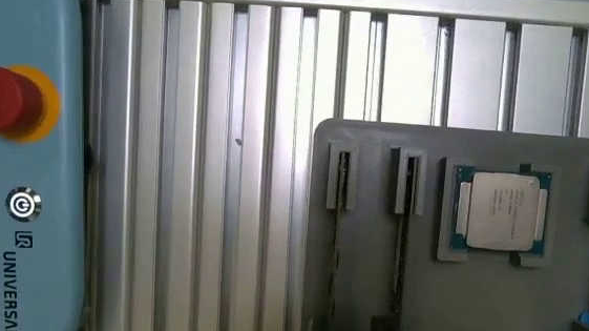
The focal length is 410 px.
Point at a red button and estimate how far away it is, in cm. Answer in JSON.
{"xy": [11, 98], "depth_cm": 18.3}
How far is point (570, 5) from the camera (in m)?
0.241
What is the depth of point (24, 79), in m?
0.189
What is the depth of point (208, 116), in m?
0.247
